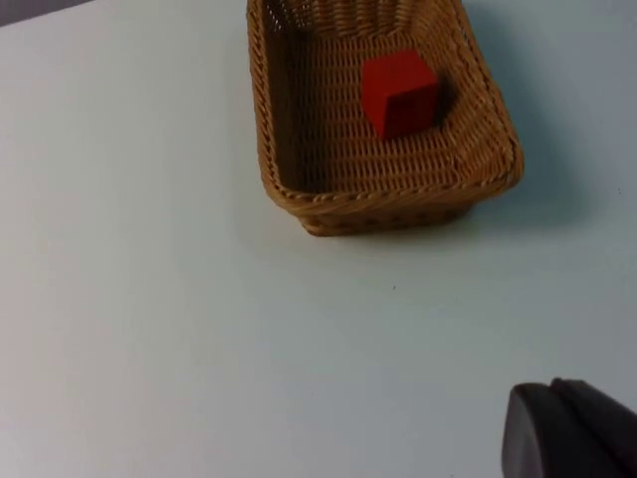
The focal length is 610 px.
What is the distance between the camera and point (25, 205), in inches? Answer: 20.5 inches
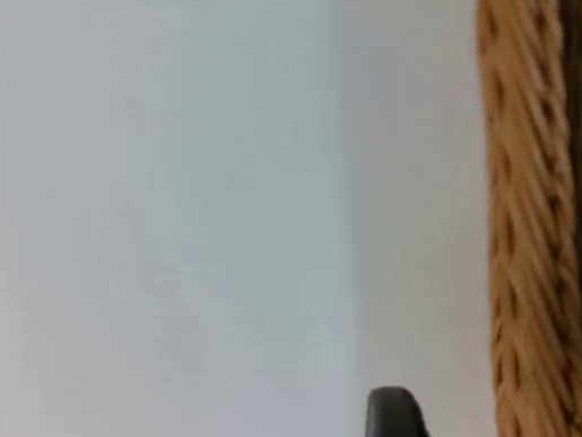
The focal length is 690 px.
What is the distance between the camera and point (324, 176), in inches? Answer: 9.8 inches
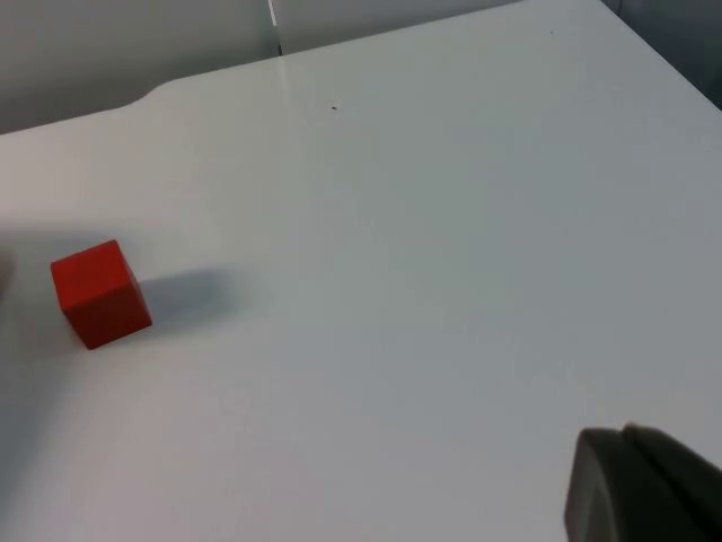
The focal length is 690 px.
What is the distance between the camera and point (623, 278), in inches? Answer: 20.2 inches
